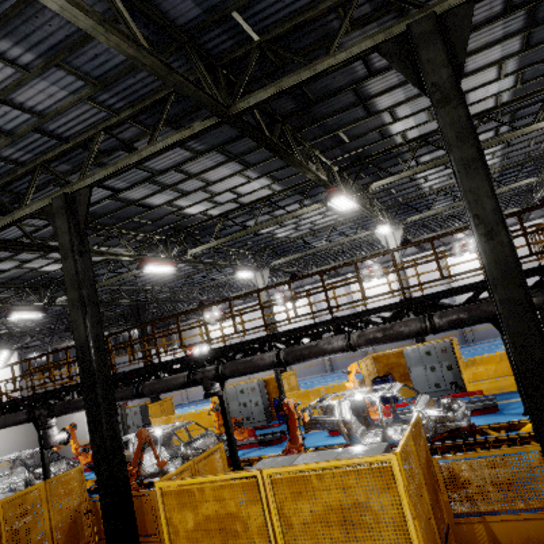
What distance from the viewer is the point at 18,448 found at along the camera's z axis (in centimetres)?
2511

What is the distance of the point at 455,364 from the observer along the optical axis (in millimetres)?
18203

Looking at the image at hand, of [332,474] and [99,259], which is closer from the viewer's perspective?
[332,474]

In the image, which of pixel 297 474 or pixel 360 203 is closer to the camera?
pixel 297 474

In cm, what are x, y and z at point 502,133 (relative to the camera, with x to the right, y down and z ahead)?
(830, -497, 1505)

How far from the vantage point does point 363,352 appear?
121 feet

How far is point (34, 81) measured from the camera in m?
7.52

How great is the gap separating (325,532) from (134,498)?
18.7ft

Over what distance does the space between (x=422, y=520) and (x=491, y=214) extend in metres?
4.16

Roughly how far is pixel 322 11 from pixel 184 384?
1026 cm

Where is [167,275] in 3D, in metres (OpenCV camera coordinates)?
(-6.14, 0.18, 25.98)

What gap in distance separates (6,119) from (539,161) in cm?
2146

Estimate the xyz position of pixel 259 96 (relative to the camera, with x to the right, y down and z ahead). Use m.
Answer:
(-0.20, -3.05, 7.48)

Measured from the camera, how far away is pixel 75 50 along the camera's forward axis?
7.01m

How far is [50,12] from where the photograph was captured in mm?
6210

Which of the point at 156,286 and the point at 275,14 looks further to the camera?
the point at 156,286

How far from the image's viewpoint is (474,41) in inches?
359

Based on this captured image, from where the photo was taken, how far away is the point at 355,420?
1395 cm

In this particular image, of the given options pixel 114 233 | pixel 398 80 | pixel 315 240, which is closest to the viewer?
pixel 398 80

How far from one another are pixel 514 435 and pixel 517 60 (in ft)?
30.8

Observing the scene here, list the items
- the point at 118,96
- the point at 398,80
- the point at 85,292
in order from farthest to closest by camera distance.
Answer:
1. the point at 398,80
2. the point at 85,292
3. the point at 118,96

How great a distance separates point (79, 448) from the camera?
21.7 metres

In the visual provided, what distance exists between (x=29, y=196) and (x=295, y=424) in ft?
27.6
